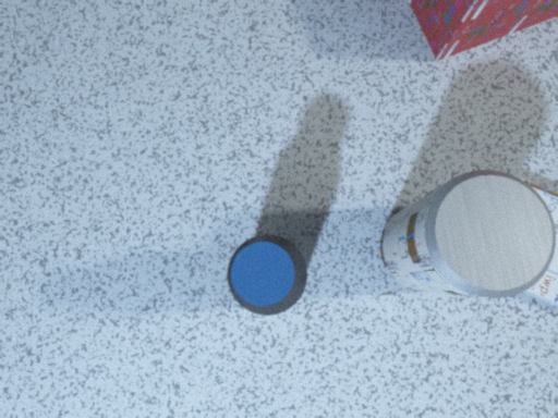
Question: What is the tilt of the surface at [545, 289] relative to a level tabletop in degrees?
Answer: 0

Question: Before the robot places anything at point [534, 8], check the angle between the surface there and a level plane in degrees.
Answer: 90

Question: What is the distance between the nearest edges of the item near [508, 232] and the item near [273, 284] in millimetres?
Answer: 61

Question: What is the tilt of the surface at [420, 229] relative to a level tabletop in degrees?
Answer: 89

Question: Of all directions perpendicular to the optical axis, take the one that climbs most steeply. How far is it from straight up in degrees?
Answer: 81

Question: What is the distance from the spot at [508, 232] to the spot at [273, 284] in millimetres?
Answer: 121

